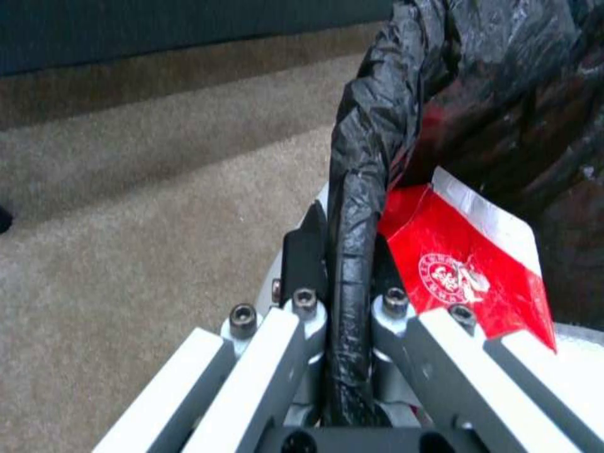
Question: Which is nearer to us in this shot, the point at (51, 336) or the point at (211, 78)?
[A] the point at (211, 78)
[B] the point at (51, 336)
Answer: B

Question: What's the length of the vector from the point at (172, 170) to the point at (58, 87)?
[A] 108 millimetres
[B] 202 millimetres
Answer: B

Question: Which one is more in the foreground, the point at (447, 388) or the point at (172, 170)?
[A] the point at (447, 388)
[B] the point at (172, 170)
Answer: A

Question: Could you tell me how far apart the point at (51, 336) and the point at (156, 163) really are?
[A] 422 millimetres
[B] 217 millimetres
Answer: B

